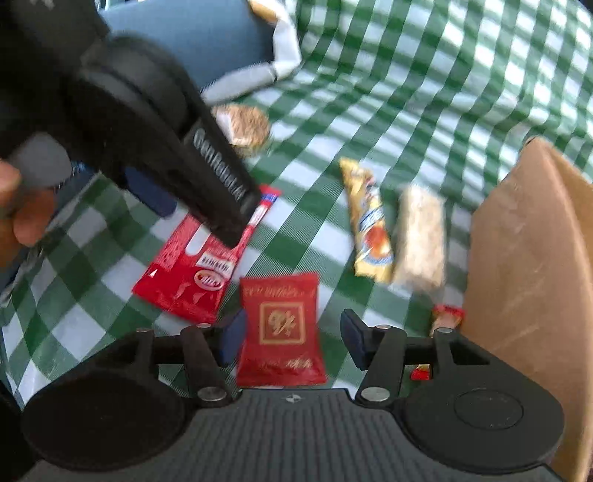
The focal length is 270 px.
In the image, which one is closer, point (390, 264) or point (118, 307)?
point (118, 307)

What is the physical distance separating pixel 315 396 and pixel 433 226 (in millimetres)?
215

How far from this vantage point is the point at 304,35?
1.232 feet

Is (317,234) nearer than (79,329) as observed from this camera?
No

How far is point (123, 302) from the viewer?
17.1 cm

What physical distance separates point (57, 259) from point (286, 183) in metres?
0.216

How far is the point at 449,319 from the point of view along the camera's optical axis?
19.2cm

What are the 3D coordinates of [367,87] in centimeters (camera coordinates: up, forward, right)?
(26.9, 39.4, 12.5)

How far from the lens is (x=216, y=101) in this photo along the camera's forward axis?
30.8cm

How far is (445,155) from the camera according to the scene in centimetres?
33.7

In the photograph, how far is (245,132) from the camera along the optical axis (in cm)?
26.4

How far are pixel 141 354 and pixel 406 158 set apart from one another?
1.091 ft

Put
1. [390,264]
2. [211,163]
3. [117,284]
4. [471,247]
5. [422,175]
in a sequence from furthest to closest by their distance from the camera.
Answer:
[422,175]
[471,247]
[390,264]
[117,284]
[211,163]

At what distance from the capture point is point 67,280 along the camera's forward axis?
0.489ft

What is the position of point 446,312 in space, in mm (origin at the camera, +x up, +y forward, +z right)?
(-52, 196, 124)

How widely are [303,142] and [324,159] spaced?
0.116ft

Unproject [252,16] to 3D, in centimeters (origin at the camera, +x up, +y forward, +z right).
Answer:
(33.4, 29.2, -5.9)

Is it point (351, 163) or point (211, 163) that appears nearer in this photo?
point (211, 163)

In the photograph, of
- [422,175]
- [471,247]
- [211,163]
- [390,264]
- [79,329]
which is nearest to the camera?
[211,163]

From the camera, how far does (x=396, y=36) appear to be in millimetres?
325

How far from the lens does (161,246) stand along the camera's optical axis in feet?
0.667

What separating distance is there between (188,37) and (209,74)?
0.224ft

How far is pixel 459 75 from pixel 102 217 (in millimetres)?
499
